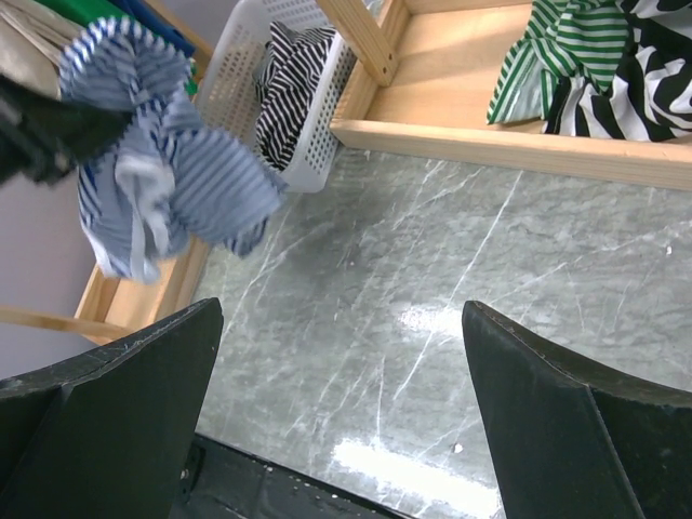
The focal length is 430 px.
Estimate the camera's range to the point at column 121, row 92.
Around 36.9 centimeters
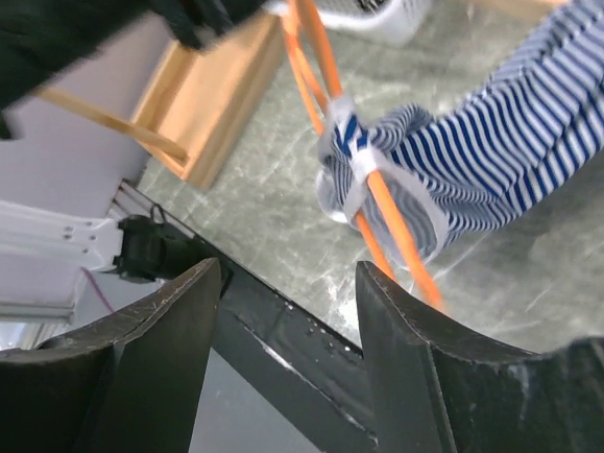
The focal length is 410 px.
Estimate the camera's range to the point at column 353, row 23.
Around 44.3 centimeters
